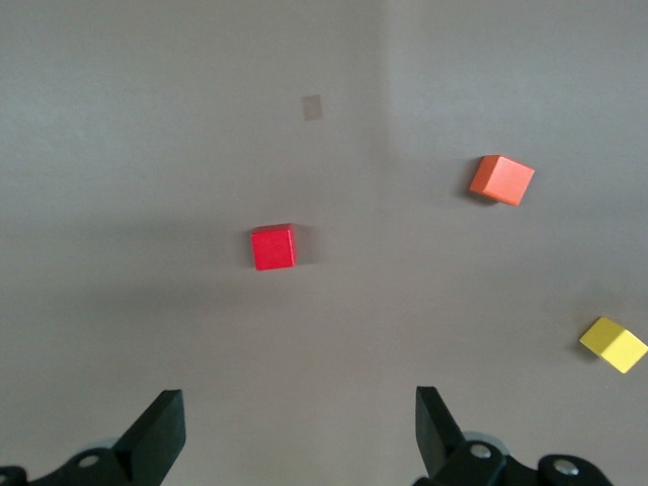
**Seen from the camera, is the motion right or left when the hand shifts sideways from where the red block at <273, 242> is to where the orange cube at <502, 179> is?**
right

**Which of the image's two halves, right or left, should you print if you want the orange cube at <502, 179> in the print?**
right

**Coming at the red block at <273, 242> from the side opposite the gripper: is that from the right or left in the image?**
left

